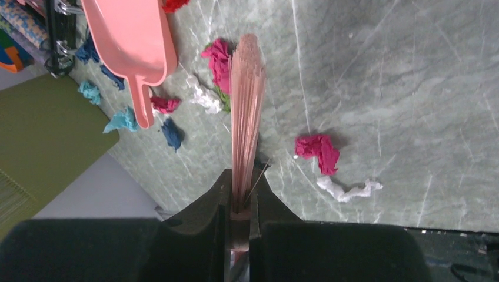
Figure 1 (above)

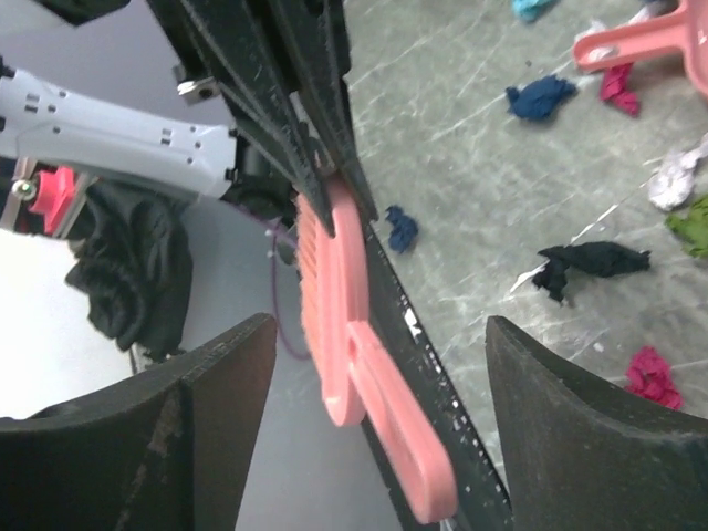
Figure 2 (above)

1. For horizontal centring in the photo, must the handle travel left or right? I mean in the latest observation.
left
